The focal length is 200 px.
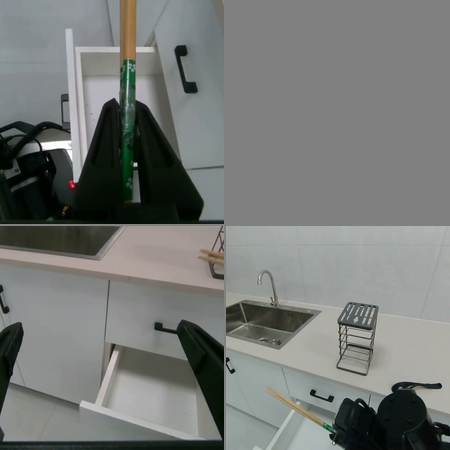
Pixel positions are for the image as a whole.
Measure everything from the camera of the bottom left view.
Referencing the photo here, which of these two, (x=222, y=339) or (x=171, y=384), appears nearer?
(x=222, y=339)

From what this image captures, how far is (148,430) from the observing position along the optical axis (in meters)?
0.465

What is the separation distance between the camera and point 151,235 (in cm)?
76.5

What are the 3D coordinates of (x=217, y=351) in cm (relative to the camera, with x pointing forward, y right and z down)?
(10.8, 5.2, 0.7)

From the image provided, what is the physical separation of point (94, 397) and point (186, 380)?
358 mm

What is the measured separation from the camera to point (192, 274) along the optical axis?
50.9 centimetres

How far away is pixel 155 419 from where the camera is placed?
0.661 meters

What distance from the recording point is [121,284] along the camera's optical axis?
1.677 feet

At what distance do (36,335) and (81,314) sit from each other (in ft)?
0.689

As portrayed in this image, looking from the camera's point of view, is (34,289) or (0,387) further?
(34,289)

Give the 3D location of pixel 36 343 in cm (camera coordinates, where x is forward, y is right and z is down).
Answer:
(72.1, -27.6, 2.0)

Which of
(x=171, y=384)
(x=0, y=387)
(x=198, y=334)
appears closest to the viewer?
(x=0, y=387)

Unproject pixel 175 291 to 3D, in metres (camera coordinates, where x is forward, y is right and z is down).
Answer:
(0.495, 0.144, -0.108)

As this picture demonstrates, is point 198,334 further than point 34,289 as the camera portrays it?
No

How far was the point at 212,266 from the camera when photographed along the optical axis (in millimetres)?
526

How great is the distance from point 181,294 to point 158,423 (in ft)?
1.311

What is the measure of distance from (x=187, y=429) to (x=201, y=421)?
5.0cm

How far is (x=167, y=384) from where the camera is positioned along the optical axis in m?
0.758

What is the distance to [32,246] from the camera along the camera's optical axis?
0.924 m

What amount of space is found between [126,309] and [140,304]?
39 mm

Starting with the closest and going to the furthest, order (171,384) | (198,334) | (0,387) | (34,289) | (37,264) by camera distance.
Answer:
(0,387) < (198,334) < (37,264) < (34,289) < (171,384)

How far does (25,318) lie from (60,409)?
52.7cm

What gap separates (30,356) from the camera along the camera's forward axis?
777 millimetres
